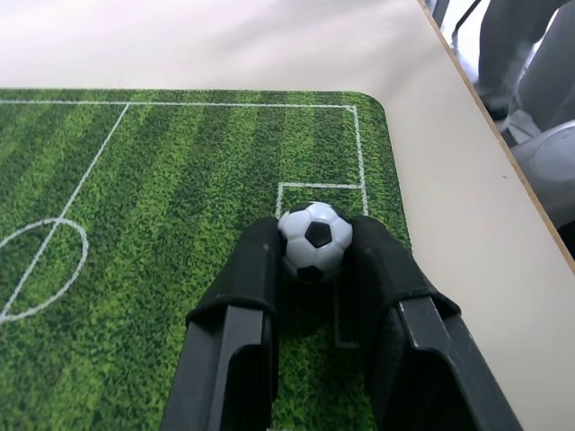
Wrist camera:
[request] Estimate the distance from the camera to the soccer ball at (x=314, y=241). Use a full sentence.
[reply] From the lens, the soccer ball at (x=314, y=241) is about 85 mm away.
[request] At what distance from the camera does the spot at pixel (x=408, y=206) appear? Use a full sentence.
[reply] The spot at pixel (x=408, y=206) appears at a camera distance of 122 mm.
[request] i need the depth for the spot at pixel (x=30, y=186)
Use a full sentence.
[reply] The z-distance from the camera to the spot at pixel (x=30, y=186) is 138 mm.
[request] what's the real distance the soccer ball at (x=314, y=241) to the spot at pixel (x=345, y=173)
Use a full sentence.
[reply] The Euclidean distance from the soccer ball at (x=314, y=241) to the spot at pixel (x=345, y=173) measures 53 mm.
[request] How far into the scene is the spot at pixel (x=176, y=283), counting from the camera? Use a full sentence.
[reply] The spot at pixel (x=176, y=283) appears at a camera distance of 106 mm.
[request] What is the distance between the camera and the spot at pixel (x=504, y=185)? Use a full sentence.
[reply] The spot at pixel (x=504, y=185) appears at a camera distance of 127 mm.
